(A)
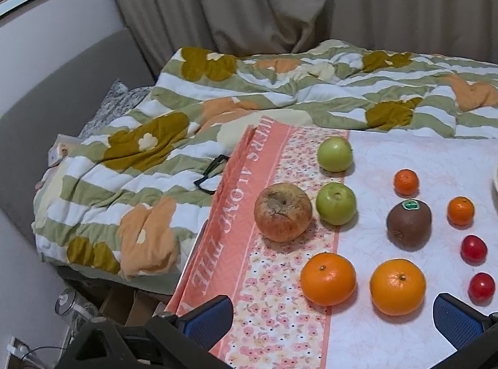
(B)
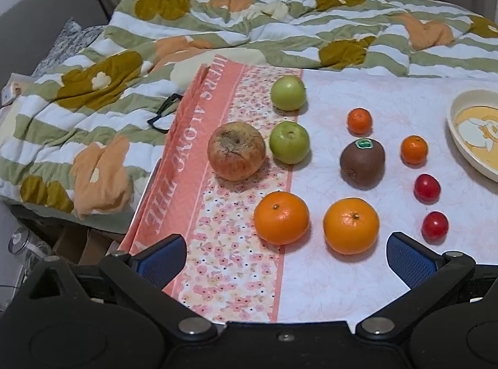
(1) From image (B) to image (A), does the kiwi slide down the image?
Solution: Yes.
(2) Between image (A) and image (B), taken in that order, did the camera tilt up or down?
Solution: Down.
